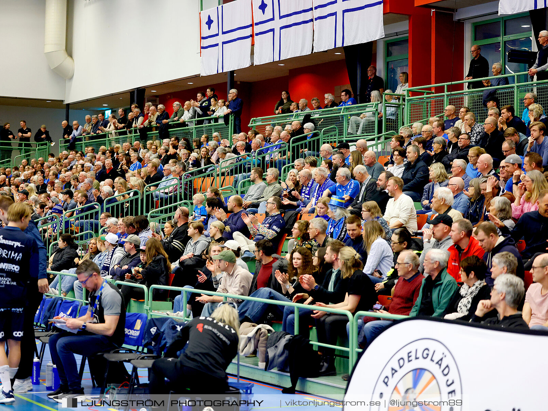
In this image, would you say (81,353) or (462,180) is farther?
(462,180)

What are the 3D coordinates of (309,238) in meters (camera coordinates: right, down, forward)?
(0.50, 0.46, 9.21)

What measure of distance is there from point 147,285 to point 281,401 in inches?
145

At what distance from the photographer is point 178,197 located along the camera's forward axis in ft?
47.2

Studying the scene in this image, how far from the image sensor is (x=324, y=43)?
1518cm

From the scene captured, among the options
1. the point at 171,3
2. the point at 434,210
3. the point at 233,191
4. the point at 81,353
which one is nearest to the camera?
the point at 81,353

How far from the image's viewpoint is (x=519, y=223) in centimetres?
714

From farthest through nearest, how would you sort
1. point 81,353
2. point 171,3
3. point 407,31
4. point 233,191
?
point 171,3
point 407,31
point 233,191
point 81,353

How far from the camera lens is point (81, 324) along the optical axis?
646cm

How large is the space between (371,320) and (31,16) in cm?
2589

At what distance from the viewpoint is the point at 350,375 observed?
2679 mm

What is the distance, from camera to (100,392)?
6521 mm

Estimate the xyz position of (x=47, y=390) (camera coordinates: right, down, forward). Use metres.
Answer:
(-2.40, 1.97, 7.06)

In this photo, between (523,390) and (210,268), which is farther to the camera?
(210,268)

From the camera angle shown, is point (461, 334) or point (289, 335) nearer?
point (461, 334)

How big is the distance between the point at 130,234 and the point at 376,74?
946 cm

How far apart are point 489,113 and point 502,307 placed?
20.9 feet

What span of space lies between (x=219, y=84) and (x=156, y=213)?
1147 centimetres

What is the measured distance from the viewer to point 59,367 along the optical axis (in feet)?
21.8

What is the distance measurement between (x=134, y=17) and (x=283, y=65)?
628 centimetres

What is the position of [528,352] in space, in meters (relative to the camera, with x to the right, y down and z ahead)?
(0.81, 0.47, 2.15)

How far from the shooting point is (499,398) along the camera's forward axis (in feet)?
7.11

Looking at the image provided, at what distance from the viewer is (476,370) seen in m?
2.25
